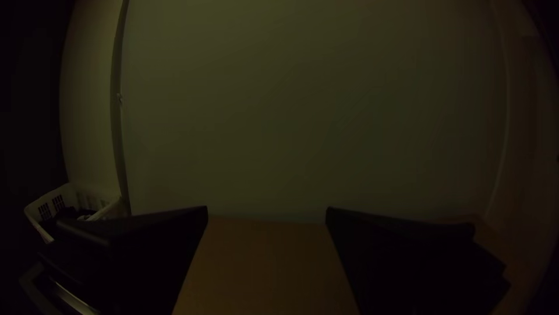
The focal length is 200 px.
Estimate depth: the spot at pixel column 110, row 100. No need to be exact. Close to 59 centimeters.
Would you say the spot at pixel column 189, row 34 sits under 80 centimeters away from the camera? Yes.
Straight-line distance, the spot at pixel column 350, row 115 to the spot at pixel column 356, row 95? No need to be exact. Approximately 7 centimeters.
